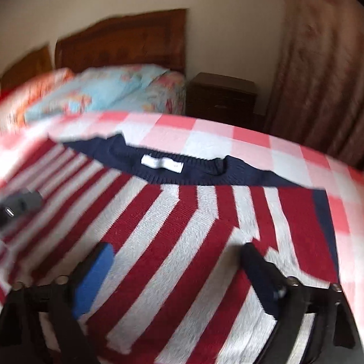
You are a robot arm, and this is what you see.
Between the point at (238, 137) and the white label at (162, 164), the one more in the foreground is the white label at (162, 164).
The point at (100, 158) sits 19.2 centimetres from the camera.
The distance from the camera to the point at (249, 173) is 17.8 centimetres.
The distance from the camera to the point at (272, 129) exceeds that to the point at (210, 213) by 93.3 centimetres.
